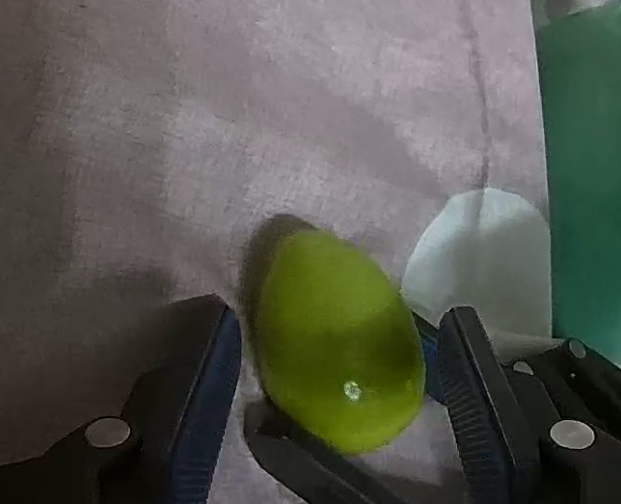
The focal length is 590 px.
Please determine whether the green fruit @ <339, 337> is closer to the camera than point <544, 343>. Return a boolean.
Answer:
True
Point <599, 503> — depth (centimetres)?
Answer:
The depth is 6.4 centimetres.
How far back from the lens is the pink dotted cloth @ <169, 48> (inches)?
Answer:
Maybe 4.9 inches.
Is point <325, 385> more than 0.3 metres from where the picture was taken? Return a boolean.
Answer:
False
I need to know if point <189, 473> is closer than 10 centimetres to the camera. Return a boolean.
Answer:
True
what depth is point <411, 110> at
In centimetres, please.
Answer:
Point <411, 110> sits about 18.4 centimetres away.
